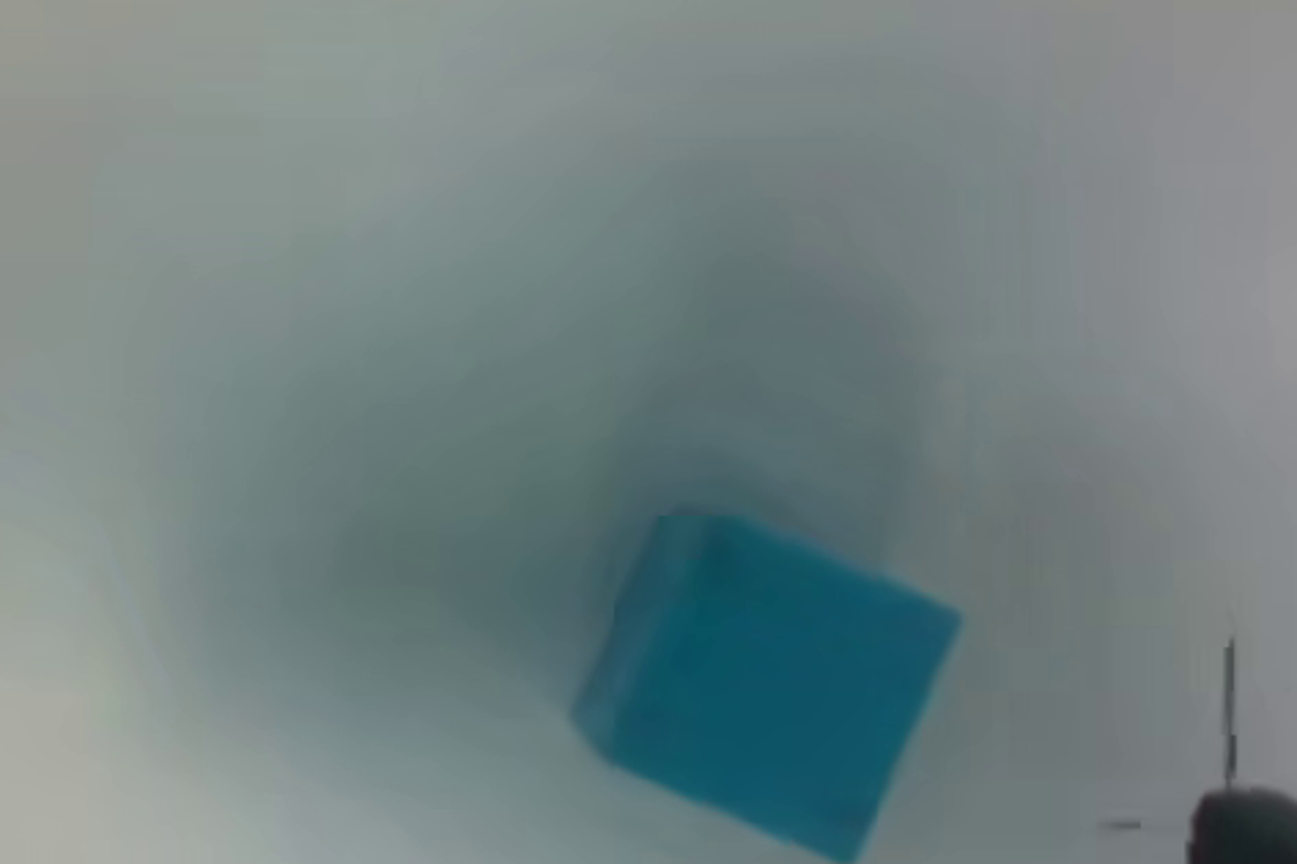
To fit around the blue cube at (763,676), the fingers should spread 0.048 m.
The blue cube at (763,676) is at a depth of 0.236 m.
